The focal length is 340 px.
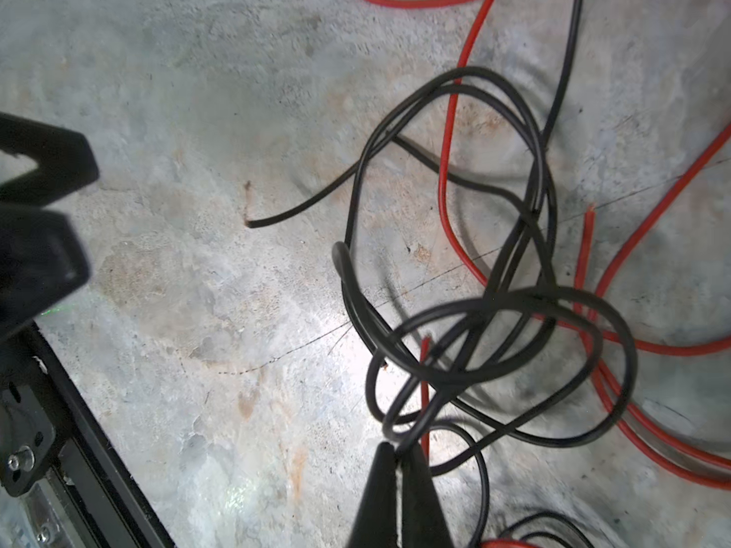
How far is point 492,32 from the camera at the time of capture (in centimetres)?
14.2

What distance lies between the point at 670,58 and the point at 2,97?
0.409 m

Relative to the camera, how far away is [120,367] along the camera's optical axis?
226 mm

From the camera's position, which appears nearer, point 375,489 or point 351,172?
point 375,489

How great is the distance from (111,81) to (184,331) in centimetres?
15.7

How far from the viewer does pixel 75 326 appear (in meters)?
0.241

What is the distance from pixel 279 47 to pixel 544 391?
20.3cm

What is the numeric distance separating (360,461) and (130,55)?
26.2 cm

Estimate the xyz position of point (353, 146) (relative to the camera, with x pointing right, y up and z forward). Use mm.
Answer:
(-5, 59, 167)

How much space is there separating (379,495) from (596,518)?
116 millimetres

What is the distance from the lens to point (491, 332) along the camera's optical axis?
0.144 m

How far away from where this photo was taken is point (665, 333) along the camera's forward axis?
0.395 feet

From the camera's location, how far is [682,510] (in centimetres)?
11.9

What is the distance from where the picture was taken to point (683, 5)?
4.59 inches

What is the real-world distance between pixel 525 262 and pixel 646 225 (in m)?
0.045

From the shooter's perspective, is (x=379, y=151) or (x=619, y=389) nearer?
(x=619, y=389)

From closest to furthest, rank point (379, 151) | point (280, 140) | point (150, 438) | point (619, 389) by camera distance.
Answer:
point (619, 389)
point (379, 151)
point (280, 140)
point (150, 438)

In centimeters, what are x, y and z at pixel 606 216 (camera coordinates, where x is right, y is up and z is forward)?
(9.7, 2.1, 12.7)

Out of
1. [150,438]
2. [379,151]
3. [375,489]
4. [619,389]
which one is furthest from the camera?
[150,438]

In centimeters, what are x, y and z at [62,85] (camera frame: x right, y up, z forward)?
(-20.2, 11.8, 24.4)

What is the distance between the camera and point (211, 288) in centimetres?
20.0

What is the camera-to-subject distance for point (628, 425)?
0.126 m

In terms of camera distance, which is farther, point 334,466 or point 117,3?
point 117,3
